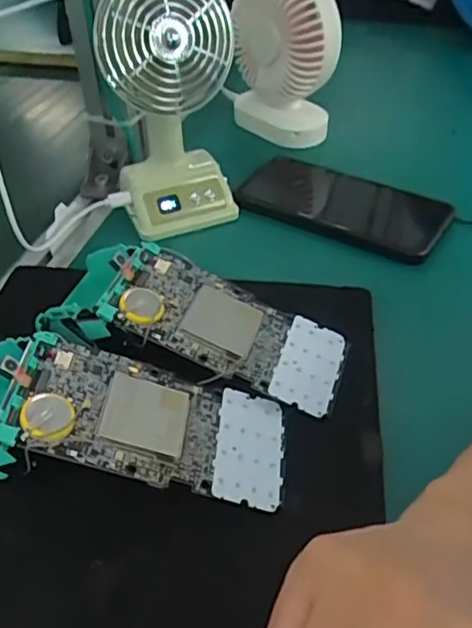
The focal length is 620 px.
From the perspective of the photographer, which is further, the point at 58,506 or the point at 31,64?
the point at 31,64

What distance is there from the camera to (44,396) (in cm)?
28.7

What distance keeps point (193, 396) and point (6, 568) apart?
0.118 m

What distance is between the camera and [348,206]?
0.636 meters

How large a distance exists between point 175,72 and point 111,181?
153 mm

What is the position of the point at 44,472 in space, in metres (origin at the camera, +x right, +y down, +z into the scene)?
(-0.092, 0.076, 0.291)

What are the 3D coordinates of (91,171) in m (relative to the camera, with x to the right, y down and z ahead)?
(-0.129, -0.127, 0.544)

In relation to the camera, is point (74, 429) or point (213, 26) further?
point (213, 26)

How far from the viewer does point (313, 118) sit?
0.603 meters

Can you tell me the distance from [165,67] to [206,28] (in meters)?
0.038

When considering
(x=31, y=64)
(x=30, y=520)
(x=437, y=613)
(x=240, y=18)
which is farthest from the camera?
(x=31, y=64)

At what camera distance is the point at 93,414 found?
0.956ft

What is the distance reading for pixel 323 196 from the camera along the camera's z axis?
24.51 inches

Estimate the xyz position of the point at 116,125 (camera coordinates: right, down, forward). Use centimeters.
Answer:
(-10.1, -15.9, 51.9)

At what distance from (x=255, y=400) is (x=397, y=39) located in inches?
29.30

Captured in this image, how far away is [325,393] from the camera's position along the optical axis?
0.340 m

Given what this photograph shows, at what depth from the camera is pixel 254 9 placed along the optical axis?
1.726ft

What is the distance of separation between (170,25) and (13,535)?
319 millimetres

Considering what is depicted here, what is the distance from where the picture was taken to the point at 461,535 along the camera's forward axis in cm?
21.6

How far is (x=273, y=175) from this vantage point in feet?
1.802

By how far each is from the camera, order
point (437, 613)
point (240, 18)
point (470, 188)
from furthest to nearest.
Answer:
point (470, 188), point (240, 18), point (437, 613)

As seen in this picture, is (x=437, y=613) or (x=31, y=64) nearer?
(x=437, y=613)

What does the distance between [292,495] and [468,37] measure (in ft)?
2.440
